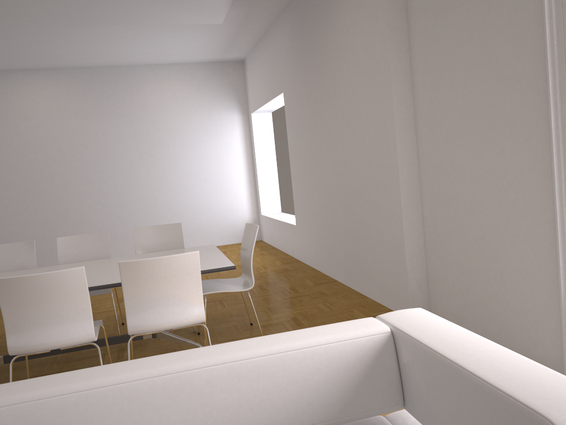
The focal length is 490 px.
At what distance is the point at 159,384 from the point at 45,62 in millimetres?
8236

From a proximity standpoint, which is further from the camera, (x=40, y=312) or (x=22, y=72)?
(x=22, y=72)

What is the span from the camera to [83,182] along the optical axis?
880 centimetres

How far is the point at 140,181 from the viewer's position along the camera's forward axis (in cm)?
905

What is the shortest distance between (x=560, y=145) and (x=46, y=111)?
8.30 metres

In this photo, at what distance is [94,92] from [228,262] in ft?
21.1

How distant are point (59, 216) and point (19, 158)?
1.20 m

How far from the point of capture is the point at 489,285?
337 cm

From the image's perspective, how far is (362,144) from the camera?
4673 millimetres

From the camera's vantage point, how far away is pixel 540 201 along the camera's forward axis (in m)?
2.84

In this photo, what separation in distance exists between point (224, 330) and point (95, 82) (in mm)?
6202

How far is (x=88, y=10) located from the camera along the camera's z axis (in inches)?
215

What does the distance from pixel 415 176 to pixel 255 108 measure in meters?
5.28

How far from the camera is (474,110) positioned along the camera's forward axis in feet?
10.9

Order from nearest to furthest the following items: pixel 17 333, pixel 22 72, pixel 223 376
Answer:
pixel 223 376
pixel 17 333
pixel 22 72

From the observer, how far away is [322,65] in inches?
214

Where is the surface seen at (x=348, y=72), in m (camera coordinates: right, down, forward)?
(0.64, -1.27, 4.80)

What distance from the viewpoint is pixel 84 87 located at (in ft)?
28.7

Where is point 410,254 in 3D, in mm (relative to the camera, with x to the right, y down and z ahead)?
(1068, 440, 4107)

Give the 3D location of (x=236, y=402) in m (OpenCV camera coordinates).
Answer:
(-0.13, 0.56, 1.38)

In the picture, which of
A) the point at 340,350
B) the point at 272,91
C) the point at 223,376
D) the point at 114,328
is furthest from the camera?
the point at 272,91

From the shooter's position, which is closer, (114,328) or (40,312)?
(40,312)

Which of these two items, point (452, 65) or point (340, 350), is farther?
point (452, 65)
